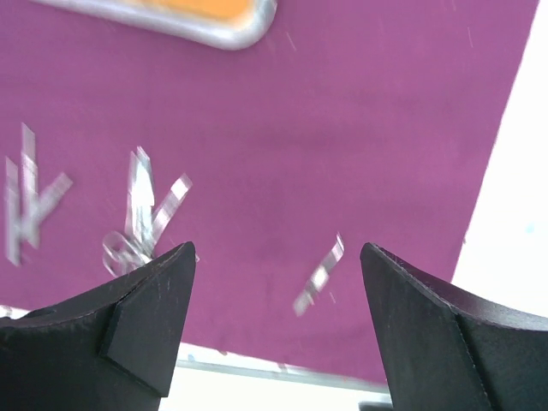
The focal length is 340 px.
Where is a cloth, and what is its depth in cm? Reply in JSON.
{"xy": [351, 126], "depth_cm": 29.9}
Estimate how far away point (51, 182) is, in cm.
36.0
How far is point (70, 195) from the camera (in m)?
0.36
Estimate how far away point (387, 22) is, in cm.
27.1
